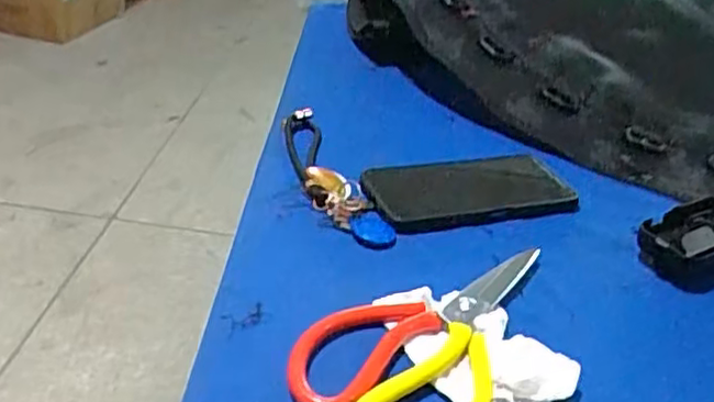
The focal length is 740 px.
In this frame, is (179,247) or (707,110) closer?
(707,110)

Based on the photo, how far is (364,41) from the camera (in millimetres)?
873

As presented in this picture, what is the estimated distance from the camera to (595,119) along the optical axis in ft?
2.372

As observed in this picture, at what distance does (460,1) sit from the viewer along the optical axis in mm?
790

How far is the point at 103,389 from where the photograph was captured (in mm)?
1345

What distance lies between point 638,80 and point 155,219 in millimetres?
1409

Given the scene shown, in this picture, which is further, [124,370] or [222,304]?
[124,370]

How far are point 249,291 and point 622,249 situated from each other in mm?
282

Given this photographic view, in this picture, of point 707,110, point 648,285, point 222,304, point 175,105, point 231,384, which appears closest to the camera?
point 231,384

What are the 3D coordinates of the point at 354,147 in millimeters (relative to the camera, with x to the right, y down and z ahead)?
(-3, -57, 782)

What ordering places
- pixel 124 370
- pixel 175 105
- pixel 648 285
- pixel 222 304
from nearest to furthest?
pixel 222 304
pixel 648 285
pixel 124 370
pixel 175 105

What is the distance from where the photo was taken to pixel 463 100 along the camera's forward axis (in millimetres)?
744

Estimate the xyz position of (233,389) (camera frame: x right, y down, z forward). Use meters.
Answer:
(-0.067, 0.102, 0.399)

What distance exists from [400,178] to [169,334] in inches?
40.26

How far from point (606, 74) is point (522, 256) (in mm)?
367

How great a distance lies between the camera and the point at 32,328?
1.476m

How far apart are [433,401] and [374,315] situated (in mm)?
70

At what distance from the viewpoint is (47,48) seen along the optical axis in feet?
8.303

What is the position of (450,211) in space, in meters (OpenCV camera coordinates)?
(0.073, 0.008, 0.571)

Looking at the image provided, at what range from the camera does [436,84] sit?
772 millimetres

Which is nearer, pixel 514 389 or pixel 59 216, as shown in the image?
pixel 514 389

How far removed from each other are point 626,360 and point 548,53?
0.415 metres

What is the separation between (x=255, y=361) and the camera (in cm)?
41.6
